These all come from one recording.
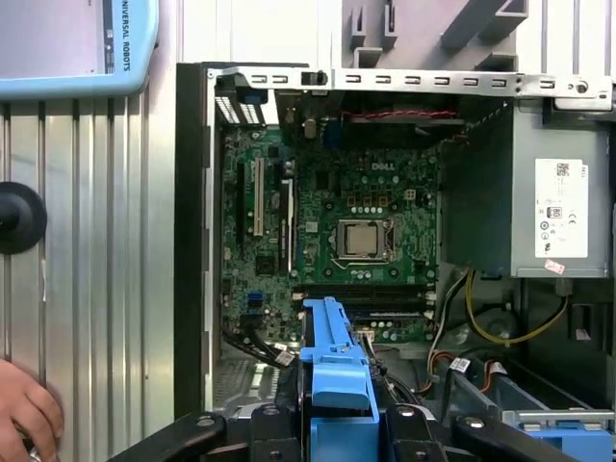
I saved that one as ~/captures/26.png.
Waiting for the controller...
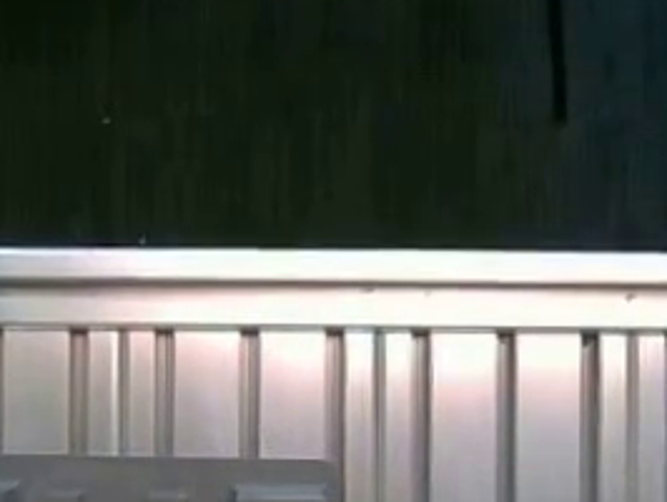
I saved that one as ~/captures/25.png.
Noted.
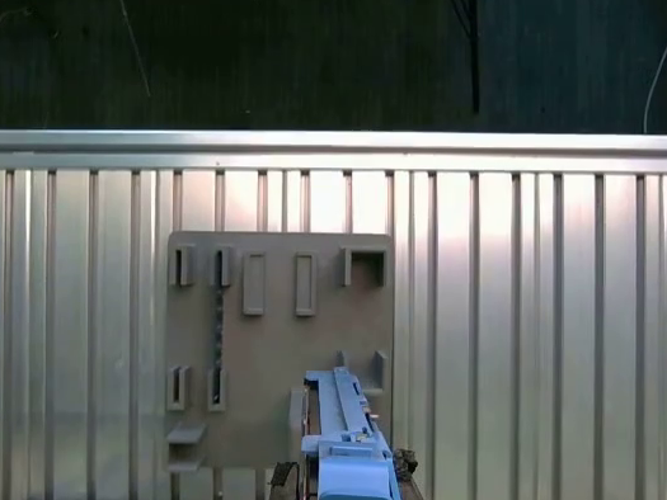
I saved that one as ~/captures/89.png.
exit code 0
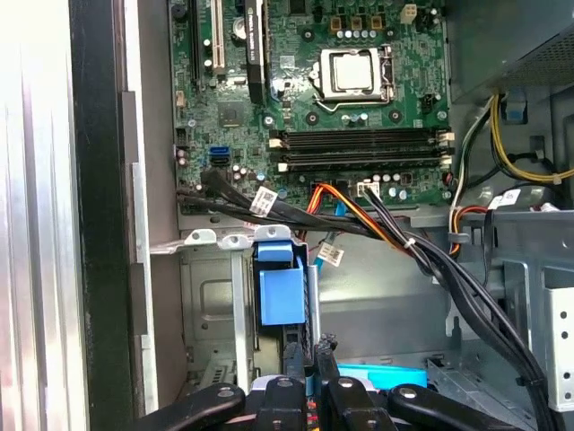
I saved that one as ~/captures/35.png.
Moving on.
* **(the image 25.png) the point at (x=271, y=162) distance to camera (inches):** 51
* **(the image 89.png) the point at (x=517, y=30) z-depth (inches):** 53
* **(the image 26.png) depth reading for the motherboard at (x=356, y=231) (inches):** 17
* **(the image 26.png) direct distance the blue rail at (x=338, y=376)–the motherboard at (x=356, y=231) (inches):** 12
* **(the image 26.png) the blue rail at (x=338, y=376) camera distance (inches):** 5
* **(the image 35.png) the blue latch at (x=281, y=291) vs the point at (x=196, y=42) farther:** point at (x=196, y=42)
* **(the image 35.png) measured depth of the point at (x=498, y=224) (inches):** 10
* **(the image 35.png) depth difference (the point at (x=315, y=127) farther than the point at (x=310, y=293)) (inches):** 5
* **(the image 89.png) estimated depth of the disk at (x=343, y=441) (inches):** 6
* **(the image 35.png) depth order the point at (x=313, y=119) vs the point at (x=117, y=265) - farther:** point at (x=313, y=119)
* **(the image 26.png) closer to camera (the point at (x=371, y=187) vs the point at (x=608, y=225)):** point at (x=608, y=225)
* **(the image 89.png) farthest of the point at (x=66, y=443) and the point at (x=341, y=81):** point at (x=341, y=81)
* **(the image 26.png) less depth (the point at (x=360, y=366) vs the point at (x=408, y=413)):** point at (x=408, y=413)
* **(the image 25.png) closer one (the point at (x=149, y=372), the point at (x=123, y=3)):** point at (x=149, y=372)
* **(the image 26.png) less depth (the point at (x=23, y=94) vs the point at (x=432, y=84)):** point at (x=432, y=84)
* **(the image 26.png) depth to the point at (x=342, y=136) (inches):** 14
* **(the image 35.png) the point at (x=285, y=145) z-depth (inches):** 12
